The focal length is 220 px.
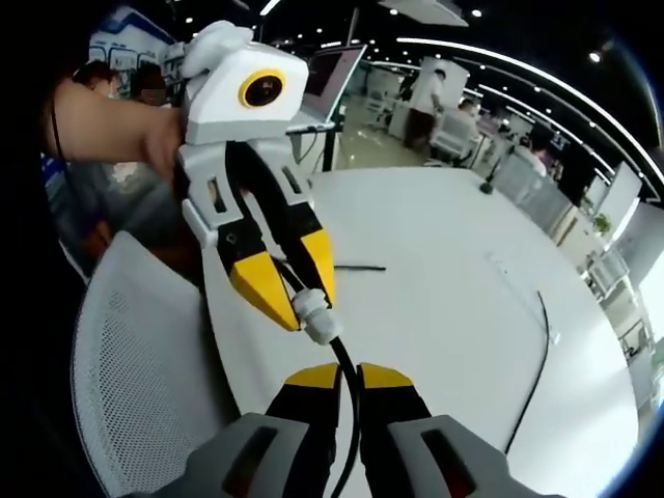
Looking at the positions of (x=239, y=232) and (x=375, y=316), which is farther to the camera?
(x=375, y=316)

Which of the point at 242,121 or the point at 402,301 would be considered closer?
the point at 242,121

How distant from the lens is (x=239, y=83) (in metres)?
0.082

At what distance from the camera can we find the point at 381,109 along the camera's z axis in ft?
12.117

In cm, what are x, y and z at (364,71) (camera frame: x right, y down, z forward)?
(57.3, -456.7, 393.3)

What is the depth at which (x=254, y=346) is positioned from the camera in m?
0.257

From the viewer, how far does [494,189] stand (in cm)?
84.5

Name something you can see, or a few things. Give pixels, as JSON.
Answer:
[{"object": "thin black cable", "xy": [340, 355]}]

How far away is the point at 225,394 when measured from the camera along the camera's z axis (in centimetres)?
21.4

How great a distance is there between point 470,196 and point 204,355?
0.886 metres

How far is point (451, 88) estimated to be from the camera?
9.248 ft

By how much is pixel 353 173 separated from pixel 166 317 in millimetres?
588

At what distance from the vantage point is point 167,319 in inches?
8.38

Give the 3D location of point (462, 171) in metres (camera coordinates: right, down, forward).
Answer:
(0.586, -0.415, 0.894)

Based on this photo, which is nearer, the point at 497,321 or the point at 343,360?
the point at 343,360

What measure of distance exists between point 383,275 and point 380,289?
0.033m

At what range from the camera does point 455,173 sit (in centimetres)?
83.7

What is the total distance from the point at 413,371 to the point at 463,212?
1.709 ft
